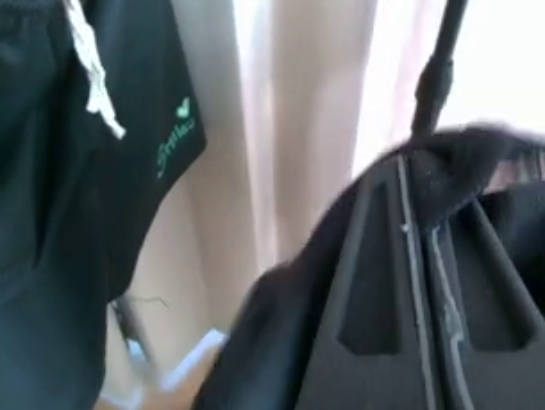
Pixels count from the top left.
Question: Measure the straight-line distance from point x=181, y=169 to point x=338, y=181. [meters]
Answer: 0.331

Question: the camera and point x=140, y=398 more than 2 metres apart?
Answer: No

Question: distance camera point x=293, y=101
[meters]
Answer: 0.865

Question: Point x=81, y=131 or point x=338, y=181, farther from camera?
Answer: point x=338, y=181

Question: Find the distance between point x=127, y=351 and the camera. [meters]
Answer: 1.167

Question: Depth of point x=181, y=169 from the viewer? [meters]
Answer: 0.756

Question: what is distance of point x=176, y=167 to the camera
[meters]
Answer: 0.744

